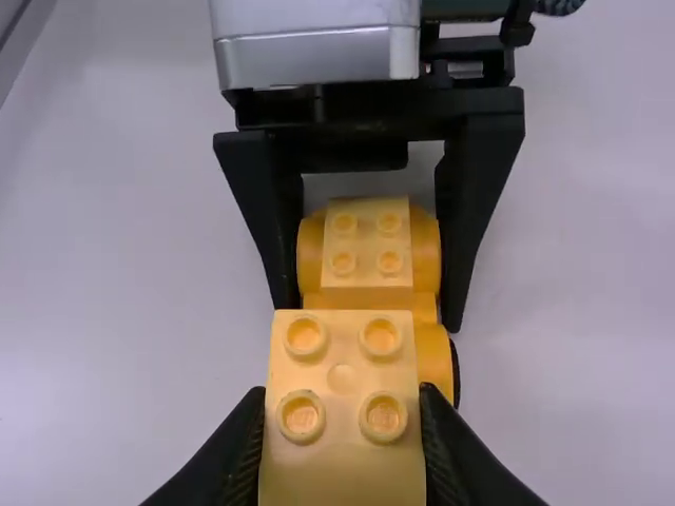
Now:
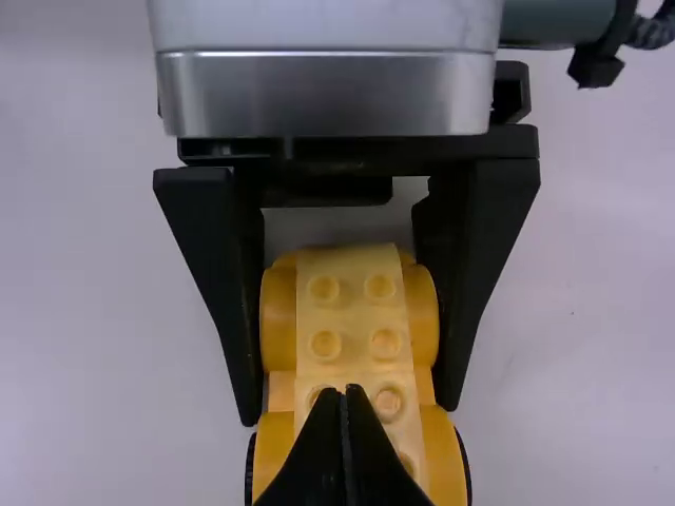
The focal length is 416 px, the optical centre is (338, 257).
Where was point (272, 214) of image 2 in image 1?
[311, 180]
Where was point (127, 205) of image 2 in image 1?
[192, 173]
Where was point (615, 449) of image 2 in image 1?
[597, 366]
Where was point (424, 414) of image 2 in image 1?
[420, 318]
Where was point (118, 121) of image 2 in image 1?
[186, 109]
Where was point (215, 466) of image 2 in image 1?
[258, 366]
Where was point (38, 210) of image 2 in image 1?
[126, 179]
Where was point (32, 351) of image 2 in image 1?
[122, 281]
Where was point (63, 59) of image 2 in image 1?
[144, 63]
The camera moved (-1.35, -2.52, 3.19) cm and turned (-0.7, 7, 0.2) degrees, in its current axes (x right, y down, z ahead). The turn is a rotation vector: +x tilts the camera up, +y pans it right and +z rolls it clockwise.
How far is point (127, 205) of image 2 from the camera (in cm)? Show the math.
Same point in image 1: (192, 173)
Lens distortion: small
Without the rotation = (192, 173) rotated by (0.7, -7, -0.2) degrees = (131, 164)
Parallax in y = 164 - 205 = -41 px
Pixels from centre = 164 - 257 = -93 px
Depth = (focal length · move down - pixels from centre · move ahead) / parallax = (416 · (-2.52) - (-93) · 3.19) / (-41) = (-1048.32 - (-296.67)) / (-41) = -751.65 / (-41) = 18.3 cm
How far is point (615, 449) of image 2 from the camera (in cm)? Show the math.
Same point in image 1: (597, 366)
Lens distortion: small
Without the rotation = (597, 366) rotated by (0.7, -7, -0.2) degrees = (531, 353)
Parallax in y = 353 - 449 = -96 px
Pixels from centre = 353 - 257 = 96 px
Depth = (focal length · move down - pixels from centre · move ahead) / parallax = (416 · (-2.52) - 96 · 3.19) / (-96) = (-1048.32 - 306.24) / (-96) = -1354.56 / (-96) = 14.1 cm
